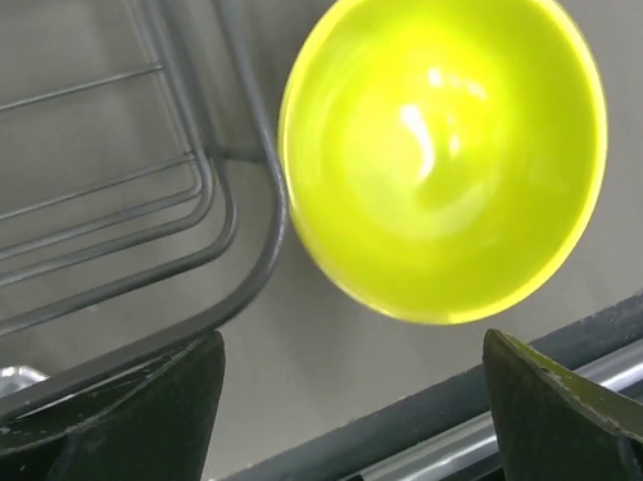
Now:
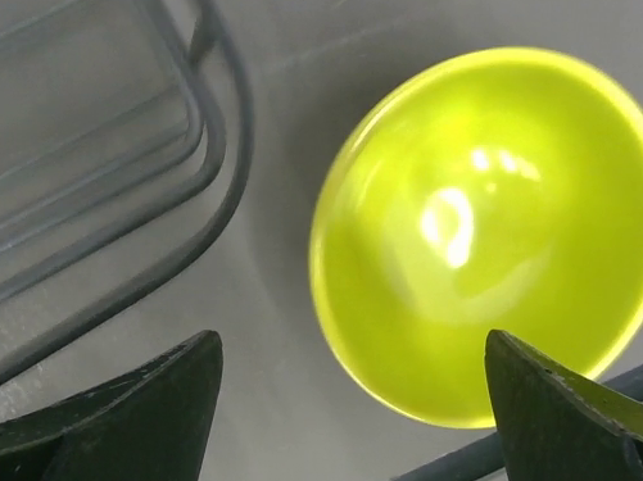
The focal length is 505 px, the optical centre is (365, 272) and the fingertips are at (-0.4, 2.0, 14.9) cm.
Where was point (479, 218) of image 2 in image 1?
[435, 136]
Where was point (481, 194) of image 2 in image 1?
[437, 114]
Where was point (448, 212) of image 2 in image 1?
[408, 128]
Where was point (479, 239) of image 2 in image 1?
[436, 157]
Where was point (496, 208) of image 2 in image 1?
[451, 127]
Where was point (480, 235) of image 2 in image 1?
[437, 153]
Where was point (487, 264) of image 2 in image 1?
[445, 182]
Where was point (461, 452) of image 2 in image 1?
[419, 397]
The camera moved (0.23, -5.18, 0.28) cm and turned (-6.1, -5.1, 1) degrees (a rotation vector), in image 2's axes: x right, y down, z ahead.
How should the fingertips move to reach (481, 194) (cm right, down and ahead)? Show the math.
Match in image 1: (437, 114)
Lens distortion: small
Without the rotation = (437, 114) rotated by (6.1, 5.1, -1) degrees = (484, 48)
Disparity in y = 48 - 194 = -146 px
Pixels from centre = 48 - 272 = -224 px
Depth = (focal length * move down - pixels from centre * move ahead) / disparity = (505 * (-5.18) - (-224) * 0.28) / (-146) = (-2615.9 - (-62.72)) / (-146) = -2553.18 / (-146) = 17.5 cm
Right of the camera = (x - centre x) * depth / focal length = (481 - 365) * 17.5 / 505 = 4.0 cm
Down from the camera = (y - centre y) * depth / focal length = (194 - 272) * 17.5 / 505 = -2.7 cm
From the fingertips = (right, down, depth) - fingertips = (4.0, -2.7, 17.5) - (-0.4, 2.0, 14.9) = (4.4, -4.7, 2.6) cm
Between the fingers? no
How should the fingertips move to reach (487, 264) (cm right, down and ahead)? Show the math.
Match in image 1: (445, 182)
Lens distortion: small
Without the rotation = (445, 182) rotated by (6.1, 5.1, -1) degrees = (492, 121)
Disparity in y = 121 - 264 = -143 px
Pixels from centre = 121 - 272 = -151 px
Depth = (focal length * move down - pixels from centre * move ahead) / disparity = (505 * (-5.18) - (-151) * 0.28) / (-143) = (-2615.9 - (-42.28)) / (-143) = -2573.62 / (-143) = 18.0 cm
Right of the camera = (x - centre x) * depth / focal length = (487 - 365) * 18.0 / 505 = 4.3 cm
Down from the camera = (y - centre y) * depth / focal length = (264 - 272) * 18.0 / 505 = -0.3 cm
From the fingertips = (right, down, depth) - fingertips = (4.3, -0.3, 18.0) - (-0.4, 2.0, 14.9) = (4.7, -2.3, 3.1) cm
Between the fingers? no
